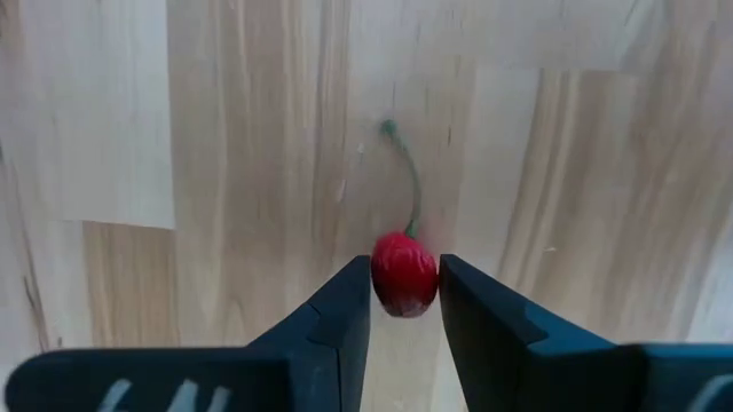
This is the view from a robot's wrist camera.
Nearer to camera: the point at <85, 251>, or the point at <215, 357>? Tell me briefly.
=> That would be the point at <215, 357>.
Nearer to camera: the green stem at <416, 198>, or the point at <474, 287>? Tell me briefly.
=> That would be the point at <474, 287>.
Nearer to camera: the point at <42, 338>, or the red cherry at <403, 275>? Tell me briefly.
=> That would be the red cherry at <403, 275>.
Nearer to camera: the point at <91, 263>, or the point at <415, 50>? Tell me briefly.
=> That would be the point at <415, 50>.
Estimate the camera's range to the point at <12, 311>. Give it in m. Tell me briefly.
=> 0.135 metres, roughly.
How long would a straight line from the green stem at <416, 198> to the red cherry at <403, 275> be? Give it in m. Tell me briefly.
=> Around 0.027 metres, point to point.
